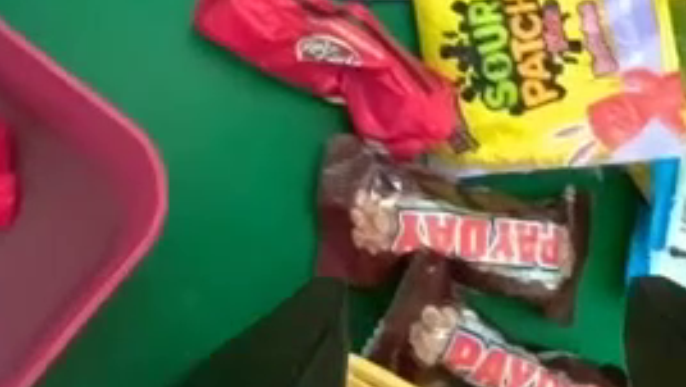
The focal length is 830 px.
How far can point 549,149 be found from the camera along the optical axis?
248mm

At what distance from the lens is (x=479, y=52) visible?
0.819 ft

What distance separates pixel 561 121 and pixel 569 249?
4.0 cm

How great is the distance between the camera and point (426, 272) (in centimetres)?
23.4

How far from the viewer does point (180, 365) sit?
0.24 m

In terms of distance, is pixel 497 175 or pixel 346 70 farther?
pixel 497 175

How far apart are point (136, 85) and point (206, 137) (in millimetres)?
25

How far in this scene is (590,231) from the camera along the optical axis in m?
0.27

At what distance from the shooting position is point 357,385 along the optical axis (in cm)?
23.4

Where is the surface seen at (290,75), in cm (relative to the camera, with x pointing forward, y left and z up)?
(24.3, 1.5, 3.5)

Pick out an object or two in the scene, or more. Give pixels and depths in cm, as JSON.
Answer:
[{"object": "yellow packet", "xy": [541, 39], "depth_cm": 24.6}]

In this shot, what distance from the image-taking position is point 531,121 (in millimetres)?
247

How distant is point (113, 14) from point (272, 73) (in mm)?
49

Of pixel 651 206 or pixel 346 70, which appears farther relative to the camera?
pixel 651 206

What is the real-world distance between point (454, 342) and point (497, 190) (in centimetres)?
5.8

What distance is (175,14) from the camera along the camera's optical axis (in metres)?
0.25

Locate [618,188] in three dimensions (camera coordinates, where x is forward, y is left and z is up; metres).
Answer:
(0.277, -0.094, 0.002)
